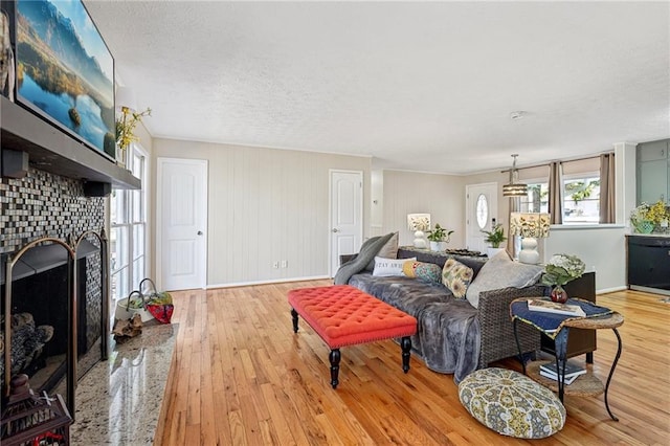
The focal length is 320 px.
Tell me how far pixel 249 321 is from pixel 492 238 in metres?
3.08

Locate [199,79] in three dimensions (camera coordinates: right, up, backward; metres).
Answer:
(-1.19, 1.26, -2.80)

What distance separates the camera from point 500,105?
3393mm

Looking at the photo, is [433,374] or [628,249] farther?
[628,249]

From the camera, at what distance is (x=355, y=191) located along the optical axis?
20.1 feet

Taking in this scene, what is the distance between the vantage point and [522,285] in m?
2.40

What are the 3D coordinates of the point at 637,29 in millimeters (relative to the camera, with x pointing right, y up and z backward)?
(1917, 1226, -2029)

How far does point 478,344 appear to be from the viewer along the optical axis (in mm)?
2232

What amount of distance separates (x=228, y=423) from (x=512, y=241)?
6972mm

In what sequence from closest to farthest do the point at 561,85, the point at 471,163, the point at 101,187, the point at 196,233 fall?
the point at 101,187 < the point at 561,85 < the point at 196,233 < the point at 471,163

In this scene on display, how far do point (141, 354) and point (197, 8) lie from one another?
2.22 m

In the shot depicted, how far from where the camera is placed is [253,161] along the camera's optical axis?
5.37 meters

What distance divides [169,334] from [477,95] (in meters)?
3.51

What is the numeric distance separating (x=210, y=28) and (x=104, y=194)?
4.15 feet

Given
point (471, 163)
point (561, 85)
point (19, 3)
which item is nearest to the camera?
point (19, 3)

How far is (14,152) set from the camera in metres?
0.95

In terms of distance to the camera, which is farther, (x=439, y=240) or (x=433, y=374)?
(x=439, y=240)

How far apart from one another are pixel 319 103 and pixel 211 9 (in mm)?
1614

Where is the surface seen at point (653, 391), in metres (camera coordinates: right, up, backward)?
(2.16, -1.14, -2.17)

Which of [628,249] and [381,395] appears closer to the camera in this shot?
[381,395]

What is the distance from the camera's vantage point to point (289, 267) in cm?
565

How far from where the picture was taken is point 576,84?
284 cm

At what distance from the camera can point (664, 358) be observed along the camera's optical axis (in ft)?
8.70
